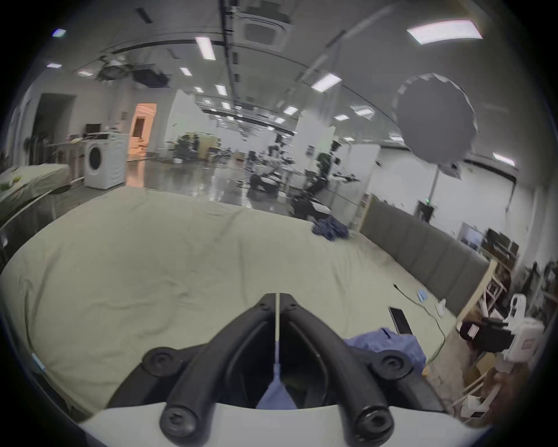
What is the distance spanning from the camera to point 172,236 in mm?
536

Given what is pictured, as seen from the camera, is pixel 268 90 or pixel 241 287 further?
pixel 268 90

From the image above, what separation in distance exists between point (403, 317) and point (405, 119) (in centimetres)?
159.6

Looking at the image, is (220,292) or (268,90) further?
(268,90)

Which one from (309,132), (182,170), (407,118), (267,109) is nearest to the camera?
(407,118)

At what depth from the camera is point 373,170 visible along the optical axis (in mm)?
2575

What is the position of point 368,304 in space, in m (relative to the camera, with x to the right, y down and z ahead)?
(0.325, 0.293, 0.499)

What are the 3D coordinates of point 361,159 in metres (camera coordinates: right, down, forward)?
(1.679, -1.320, 2.931)

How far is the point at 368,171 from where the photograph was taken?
106.80 inches

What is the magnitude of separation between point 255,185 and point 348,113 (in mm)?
7105

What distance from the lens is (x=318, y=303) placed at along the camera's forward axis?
1.481 feet

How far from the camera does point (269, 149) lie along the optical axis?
3.933 meters

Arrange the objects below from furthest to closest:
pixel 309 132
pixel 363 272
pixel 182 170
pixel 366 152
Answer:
pixel 309 132 > pixel 182 170 > pixel 366 152 > pixel 363 272

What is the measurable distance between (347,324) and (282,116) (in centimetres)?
896.9

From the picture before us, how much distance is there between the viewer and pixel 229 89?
227.41 inches

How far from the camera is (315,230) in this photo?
1.058m

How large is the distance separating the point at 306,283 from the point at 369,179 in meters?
2.830

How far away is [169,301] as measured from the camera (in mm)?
297

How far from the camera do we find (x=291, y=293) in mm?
469

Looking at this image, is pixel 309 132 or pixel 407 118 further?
pixel 309 132

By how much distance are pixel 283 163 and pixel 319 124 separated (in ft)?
10.465

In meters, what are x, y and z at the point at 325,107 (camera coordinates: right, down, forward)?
(1.874, -4.691, 5.385)

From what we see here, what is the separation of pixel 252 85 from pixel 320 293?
904.3 centimetres
